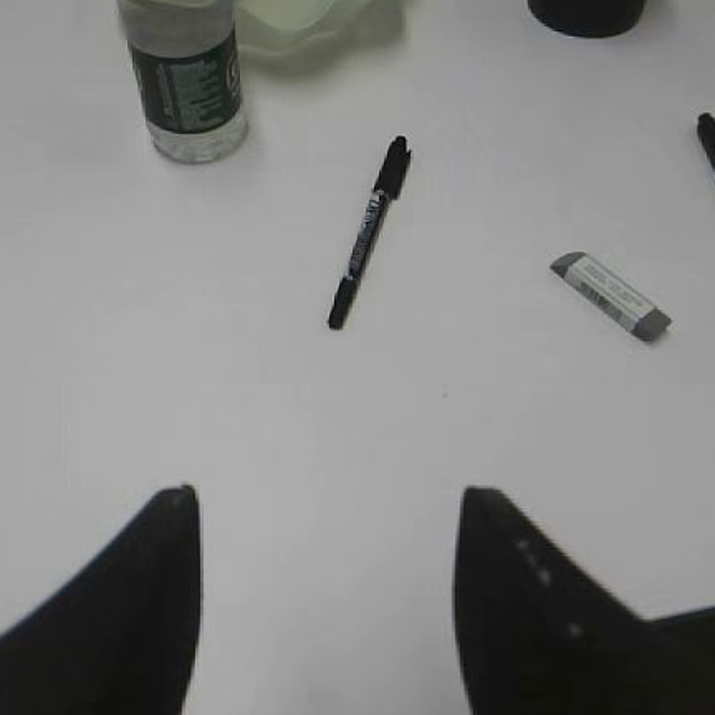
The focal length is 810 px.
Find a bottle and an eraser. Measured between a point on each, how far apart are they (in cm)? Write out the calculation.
Bottle: pixel (177, 2), depth ≈ 40.6 cm
Eraser: pixel (614, 298), depth ≈ 41.6 cm
Offset across the image ≈ 26.5 cm
Depth offset = 41.6 - 40.6 = 1.0 cm
Straight-line distance = √(offset across the image² + depth offset²) = √(26.5² + 1.0²) = 26.5 cm
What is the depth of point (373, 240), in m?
0.447
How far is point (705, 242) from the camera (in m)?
0.448
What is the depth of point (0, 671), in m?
0.073
